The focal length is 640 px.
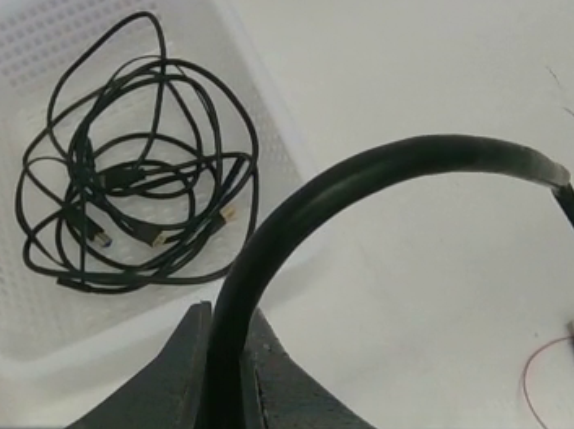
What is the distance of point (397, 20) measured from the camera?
2.068ft

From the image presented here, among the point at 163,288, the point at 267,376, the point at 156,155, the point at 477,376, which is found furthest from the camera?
the point at 156,155

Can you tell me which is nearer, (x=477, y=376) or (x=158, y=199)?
(x=477, y=376)

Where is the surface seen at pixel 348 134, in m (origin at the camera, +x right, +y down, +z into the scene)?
(0.054, -0.071, 0.581)

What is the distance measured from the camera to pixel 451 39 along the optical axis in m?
0.614

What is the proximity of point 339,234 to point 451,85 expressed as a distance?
0.177m

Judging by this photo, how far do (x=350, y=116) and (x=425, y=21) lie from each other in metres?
0.125

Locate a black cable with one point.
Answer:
(425, 155)

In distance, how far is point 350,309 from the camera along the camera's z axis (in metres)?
0.509

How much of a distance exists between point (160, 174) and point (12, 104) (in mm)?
182

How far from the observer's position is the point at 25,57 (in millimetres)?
596

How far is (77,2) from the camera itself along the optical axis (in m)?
0.577

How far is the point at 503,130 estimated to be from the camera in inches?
22.25

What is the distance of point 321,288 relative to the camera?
520 millimetres

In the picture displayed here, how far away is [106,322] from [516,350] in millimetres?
322

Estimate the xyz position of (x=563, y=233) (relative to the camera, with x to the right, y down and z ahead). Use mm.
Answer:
(216, 15, 519)

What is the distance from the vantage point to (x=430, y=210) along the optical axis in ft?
1.769

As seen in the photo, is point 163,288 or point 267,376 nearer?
point 267,376
